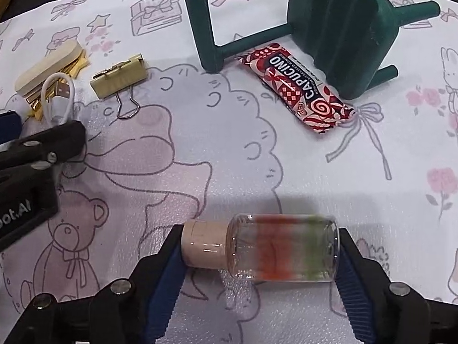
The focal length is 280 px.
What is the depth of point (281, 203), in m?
0.13
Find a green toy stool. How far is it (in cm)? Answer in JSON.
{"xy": [342, 20], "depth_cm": 10.7}
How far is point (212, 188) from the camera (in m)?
0.13
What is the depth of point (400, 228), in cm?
12.4
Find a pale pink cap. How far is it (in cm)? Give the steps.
Position in the image: (204, 237)
Edge pixels: (204, 268), (205, 220)
Apparent size = sqrt((205 - 204)**2 + (268 - 220)**2) = 48 px
Real size ~ 1.8 cm
Depth = focal length * real size / apparent size = 280 * 1.8 / 48 = 10.5 cm
